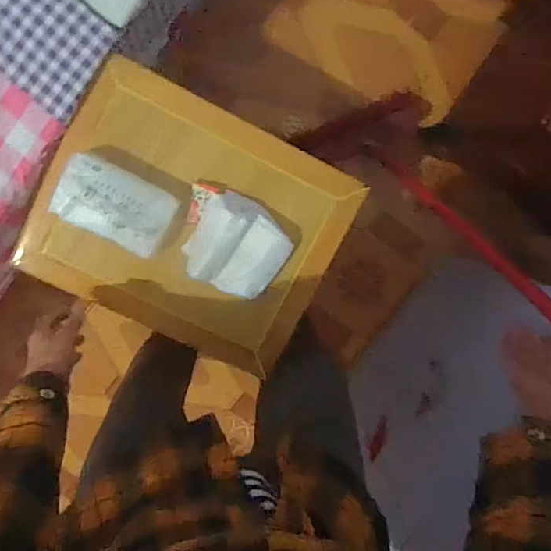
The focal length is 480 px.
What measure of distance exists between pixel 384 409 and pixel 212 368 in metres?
0.445

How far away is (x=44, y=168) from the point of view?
0.653m

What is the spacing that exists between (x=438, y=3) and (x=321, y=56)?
0.288m

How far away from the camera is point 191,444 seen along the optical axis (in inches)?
23.27

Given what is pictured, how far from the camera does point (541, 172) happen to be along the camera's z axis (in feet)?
3.905

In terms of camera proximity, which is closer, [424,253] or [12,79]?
[12,79]

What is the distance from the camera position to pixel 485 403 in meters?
0.941

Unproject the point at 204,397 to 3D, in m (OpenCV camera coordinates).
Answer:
(-0.190, 0.313, 1.261)

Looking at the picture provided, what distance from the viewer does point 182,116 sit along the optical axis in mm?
686

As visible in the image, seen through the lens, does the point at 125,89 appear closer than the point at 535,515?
No

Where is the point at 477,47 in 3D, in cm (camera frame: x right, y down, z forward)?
(47.0, -54.0, 114.9)

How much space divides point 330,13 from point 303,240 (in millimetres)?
654

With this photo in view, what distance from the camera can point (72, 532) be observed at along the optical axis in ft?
1.698

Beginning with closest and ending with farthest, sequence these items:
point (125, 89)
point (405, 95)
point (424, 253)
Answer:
point (125, 89), point (405, 95), point (424, 253)

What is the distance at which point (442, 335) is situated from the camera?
105.1cm

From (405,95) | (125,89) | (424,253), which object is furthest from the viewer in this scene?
(424,253)

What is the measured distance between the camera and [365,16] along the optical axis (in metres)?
1.111

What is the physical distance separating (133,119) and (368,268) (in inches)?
30.62

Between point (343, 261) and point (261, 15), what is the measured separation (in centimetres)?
62.3

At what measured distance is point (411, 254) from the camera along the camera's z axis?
1240 millimetres

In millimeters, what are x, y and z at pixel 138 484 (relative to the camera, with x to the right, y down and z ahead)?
(-156, 234, 549)

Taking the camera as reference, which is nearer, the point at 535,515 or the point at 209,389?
the point at 535,515

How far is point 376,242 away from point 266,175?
1.946 ft
